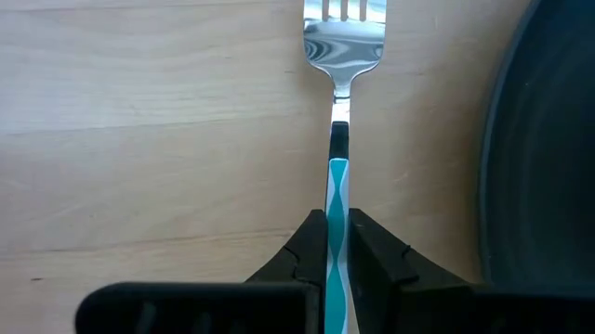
From where the picture was taken, the plate near x=545, y=167 is about 127 millimetres away.
Looking through the camera, the spot at x=548, y=137 is about 127 millimetres away.
The distance from the camera to the spot at x=488, y=128 is 128 millimetres.
In this image, the depth of the fork near x=343, y=37 is roughly 108 millimetres.
When the spot at x=250, y=236 and the spot at x=337, y=278 are compared by distance to the camera, the closer is the spot at x=337, y=278.
In this image, the depth of the spot at x=67, y=284 is roughly 117 millimetres.
From where the picture was taken, the spot at x=296, y=127 is about 124 millimetres away.
